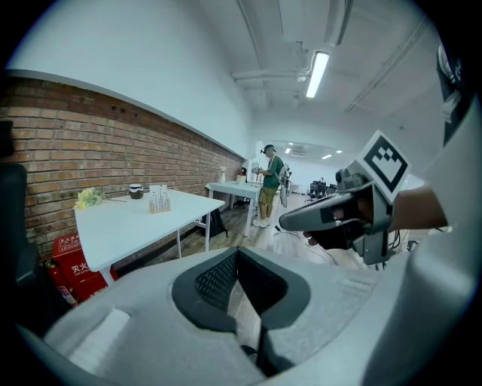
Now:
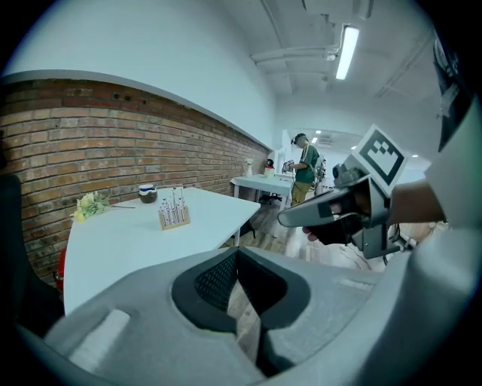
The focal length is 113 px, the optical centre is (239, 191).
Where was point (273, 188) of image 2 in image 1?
[243, 192]
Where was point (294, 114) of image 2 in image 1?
[267, 128]
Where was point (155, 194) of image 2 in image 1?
[142, 192]
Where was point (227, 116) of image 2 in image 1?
[204, 129]
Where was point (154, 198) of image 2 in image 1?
[142, 195]
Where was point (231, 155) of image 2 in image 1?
[206, 163]
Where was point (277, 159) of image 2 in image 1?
[251, 167]
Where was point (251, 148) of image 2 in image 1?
[225, 157]
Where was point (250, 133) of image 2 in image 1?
[224, 144]
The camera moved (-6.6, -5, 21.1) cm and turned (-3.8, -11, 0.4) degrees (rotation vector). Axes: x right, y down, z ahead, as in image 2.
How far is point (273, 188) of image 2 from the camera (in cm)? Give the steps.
Match in image 1: (243, 192)
Lens distortion: small
With the camera's turn undone = (243, 192) rotated by (3.8, 11, -0.4) degrees = (265, 184)
Disparity in x = 265 - 273 = -8 px, too small to triangulate
Depth by eye: about 138.5 cm
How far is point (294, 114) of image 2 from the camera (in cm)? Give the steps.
Match in image 1: (267, 128)
Lens distortion: too large to triangulate
Depth by eye: about 257.3 cm
